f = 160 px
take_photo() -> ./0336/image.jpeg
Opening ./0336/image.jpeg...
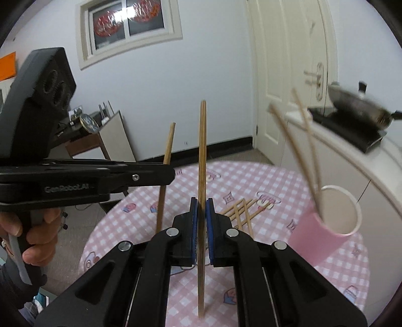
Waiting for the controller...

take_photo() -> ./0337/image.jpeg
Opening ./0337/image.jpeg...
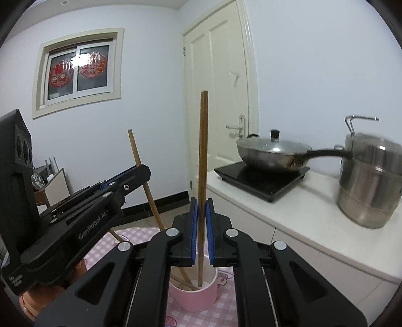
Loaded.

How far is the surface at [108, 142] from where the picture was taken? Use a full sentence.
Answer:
The z-distance from the camera to the surface at [108, 142] is 1321 millimeters.
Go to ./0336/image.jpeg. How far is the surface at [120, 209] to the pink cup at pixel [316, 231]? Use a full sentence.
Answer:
Between the surface at [120, 209] and the pink cup at pixel [316, 231], the distance is 363 millimeters.
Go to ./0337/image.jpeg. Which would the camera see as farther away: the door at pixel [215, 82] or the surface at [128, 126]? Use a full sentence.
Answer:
Between the door at pixel [215, 82] and the surface at [128, 126], the one lying at greater depth is the surface at [128, 126].
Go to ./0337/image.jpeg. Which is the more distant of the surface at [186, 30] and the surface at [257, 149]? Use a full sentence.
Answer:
Of the surface at [186, 30] and the surface at [257, 149], the one with the larger depth is the surface at [186, 30].
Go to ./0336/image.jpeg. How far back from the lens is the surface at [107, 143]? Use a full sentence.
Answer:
The camera sees the surface at [107, 143] at a depth of 910 millimeters.
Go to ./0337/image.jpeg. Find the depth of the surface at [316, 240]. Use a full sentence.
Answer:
From the look of it, the surface at [316, 240] is 248 millimeters from the camera.
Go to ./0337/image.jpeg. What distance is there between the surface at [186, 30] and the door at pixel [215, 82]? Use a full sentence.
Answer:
The door at pixel [215, 82] lies at a distance from the surface at [186, 30] of about 842 millimeters.
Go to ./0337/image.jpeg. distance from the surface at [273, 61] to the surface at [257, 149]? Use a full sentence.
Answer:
Taking depth into account, the surface at [273, 61] and the surface at [257, 149] are 607 millimeters apart.
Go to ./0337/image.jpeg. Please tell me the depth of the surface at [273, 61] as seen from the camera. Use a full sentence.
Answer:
From the look of it, the surface at [273, 61] is 668 millimeters from the camera.
